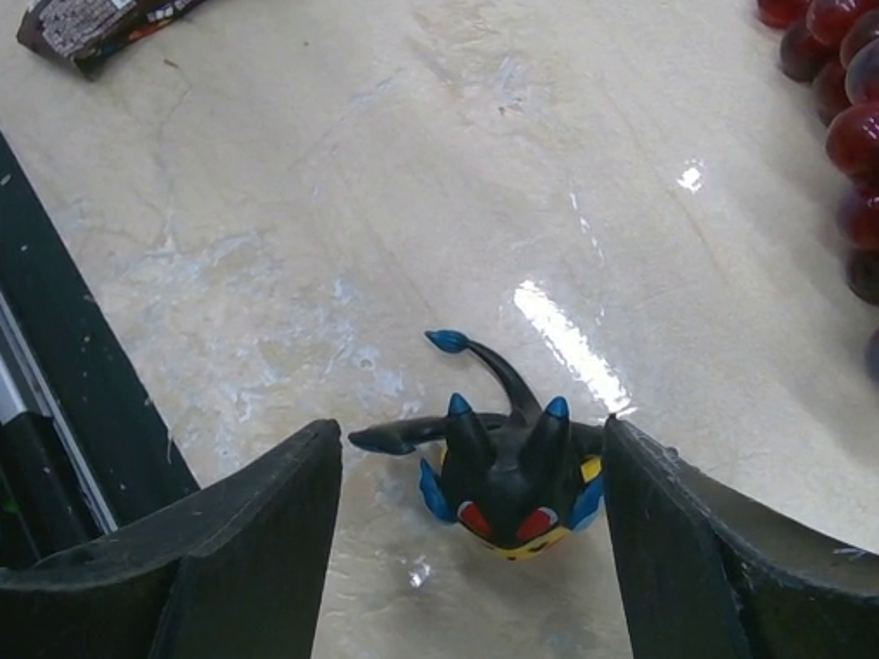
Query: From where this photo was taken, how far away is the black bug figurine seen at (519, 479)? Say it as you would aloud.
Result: one hundred fifty-four millimetres
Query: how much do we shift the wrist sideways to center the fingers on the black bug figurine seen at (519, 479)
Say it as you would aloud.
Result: right by twelve millimetres
